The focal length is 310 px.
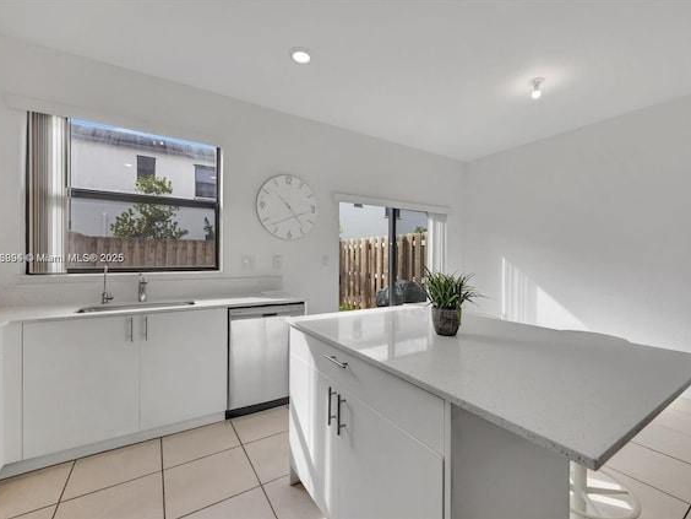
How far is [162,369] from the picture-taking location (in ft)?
7.02

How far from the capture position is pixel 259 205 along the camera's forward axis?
9.71 ft

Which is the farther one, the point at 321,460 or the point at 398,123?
the point at 398,123

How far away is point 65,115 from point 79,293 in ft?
4.09

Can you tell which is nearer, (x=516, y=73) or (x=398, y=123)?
(x=516, y=73)

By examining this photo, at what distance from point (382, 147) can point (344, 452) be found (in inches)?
131

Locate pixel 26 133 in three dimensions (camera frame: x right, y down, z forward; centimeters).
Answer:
(-215, -85, 222)

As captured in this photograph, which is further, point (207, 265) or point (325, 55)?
point (207, 265)

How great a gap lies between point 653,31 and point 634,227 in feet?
5.70

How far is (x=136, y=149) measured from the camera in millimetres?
2626

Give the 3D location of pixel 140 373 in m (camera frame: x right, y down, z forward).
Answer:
(-1.30, 0.72, 2.07)

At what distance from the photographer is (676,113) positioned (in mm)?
2680

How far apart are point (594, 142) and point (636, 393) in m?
3.42

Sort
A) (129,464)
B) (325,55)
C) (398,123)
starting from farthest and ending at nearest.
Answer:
(398,123), (325,55), (129,464)

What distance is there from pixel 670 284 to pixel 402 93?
116 inches

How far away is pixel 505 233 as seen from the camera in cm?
401

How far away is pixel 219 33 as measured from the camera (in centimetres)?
209

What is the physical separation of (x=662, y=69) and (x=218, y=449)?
4.19m

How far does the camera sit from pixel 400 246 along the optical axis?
411 centimetres

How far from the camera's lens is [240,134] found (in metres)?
2.90

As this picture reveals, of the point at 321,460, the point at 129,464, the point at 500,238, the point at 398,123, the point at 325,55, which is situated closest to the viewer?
the point at 321,460

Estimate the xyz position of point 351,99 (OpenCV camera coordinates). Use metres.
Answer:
(0.06, -1.45, 2.87)

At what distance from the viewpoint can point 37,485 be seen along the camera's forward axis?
175 cm
